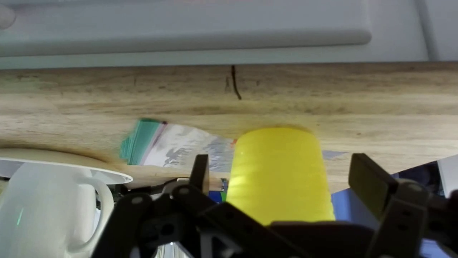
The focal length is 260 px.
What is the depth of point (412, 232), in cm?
8.1
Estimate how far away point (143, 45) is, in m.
0.16
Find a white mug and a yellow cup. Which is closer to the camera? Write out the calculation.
White mug: at (48, 194), depth ≈ 25.0 cm
Yellow cup: at (279, 189), depth ≈ 14.8 cm
Comparison: 14.8 < 25.0
Answer: yellow cup
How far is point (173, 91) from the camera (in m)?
0.14
